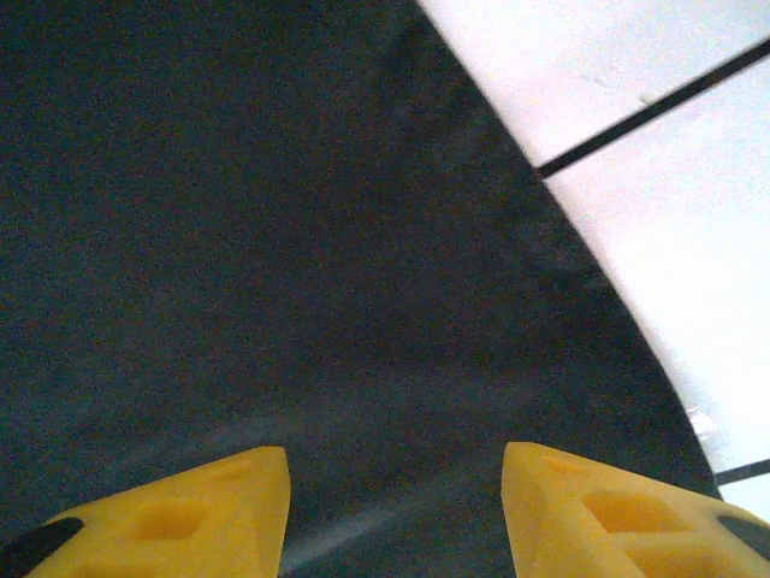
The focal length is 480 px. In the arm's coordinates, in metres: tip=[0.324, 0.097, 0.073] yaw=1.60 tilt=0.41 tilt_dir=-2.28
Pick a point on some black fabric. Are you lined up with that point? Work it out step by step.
Black fabric: at (284, 237)
Spot straight below the gripper: (451, 370)
Gap right in the image ~ -0.054 m
Gap up in the image ~ 0.041 m
Image right, in the arm's axes = (cos(yaw), sin(yaw)) = (cos(1.60), sin(1.60)) = (-0.029, 1.000)
Image up, in the arm's axes = (-sin(yaw), cos(yaw)) = (-1.000, -0.029)
Move = gap right * image right + gap up * image up = -0.054 * (-0.029, 1.000) + 0.041 * (-1.000, -0.029) = (-0.039, -0.055) m
Target = tip + move = (0.324, 0.097) + (-0.039, -0.055) = (0.285, 0.042) m
Length of the move = sqrt((-0.039)**2 + (-0.055)**2) = 0.067 m
Lined up (within 0.02 m)? 0.067 >= 0.02, so no
